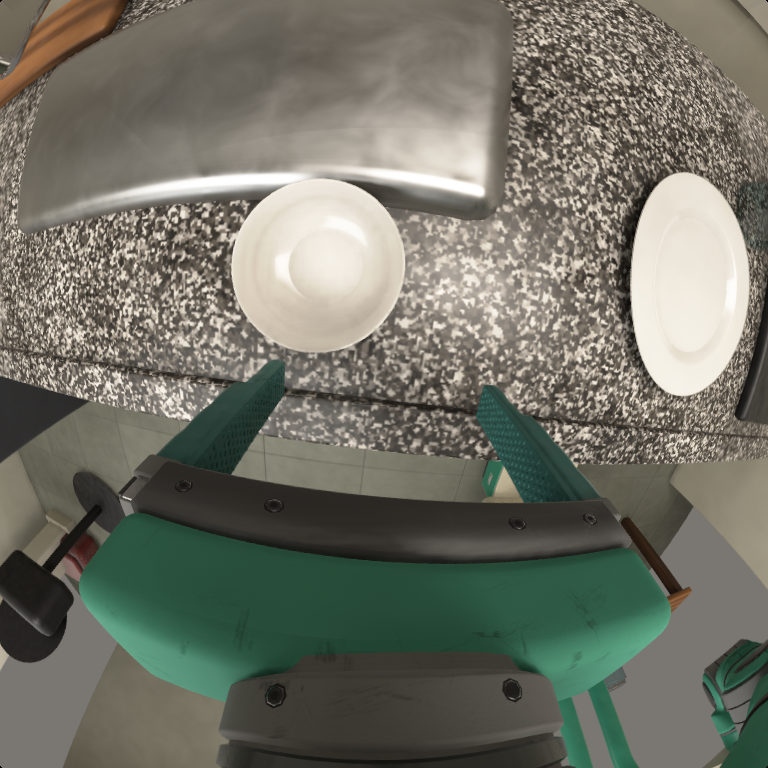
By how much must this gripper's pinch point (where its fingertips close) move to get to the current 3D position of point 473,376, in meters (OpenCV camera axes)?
(0.080, -0.010, 0.074)

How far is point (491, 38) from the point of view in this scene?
0.15 meters

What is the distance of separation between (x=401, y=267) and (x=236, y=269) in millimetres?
115

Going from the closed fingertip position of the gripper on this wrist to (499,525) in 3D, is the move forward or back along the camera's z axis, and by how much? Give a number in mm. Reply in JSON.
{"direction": "back", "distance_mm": 138}

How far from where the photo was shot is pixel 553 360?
10.91 inches

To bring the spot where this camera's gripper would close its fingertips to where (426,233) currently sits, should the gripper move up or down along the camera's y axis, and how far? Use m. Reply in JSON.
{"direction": "up", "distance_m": 0.124}

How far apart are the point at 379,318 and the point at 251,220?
11.4 cm

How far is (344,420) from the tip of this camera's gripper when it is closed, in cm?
8.9

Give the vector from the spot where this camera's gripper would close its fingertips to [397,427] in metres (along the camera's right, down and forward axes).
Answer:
(0.012, 0.035, 0.080)

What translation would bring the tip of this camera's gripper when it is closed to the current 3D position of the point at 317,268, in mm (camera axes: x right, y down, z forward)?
(-52, -95, 35)

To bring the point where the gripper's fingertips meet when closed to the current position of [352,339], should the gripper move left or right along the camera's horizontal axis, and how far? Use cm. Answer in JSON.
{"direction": "left", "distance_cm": 2.1}

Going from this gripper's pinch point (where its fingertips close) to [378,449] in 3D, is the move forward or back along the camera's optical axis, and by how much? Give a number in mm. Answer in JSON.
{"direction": "forward", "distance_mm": 88}

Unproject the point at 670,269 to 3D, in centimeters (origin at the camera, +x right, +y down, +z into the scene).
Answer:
(30.3, -12.1, 23.6)

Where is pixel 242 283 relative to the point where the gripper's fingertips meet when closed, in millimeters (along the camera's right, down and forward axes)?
(-101, -76, 4)

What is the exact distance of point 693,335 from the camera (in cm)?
26.0

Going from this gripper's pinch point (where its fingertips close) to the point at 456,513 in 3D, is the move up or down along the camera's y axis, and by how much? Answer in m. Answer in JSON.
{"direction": "down", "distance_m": 0.028}

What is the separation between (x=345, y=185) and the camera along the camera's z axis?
7.23 inches

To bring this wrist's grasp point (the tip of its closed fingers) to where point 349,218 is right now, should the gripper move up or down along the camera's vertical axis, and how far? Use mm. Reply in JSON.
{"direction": "up", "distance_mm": 129}

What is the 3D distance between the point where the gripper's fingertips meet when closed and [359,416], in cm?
8.3

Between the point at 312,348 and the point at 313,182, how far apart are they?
11.5cm
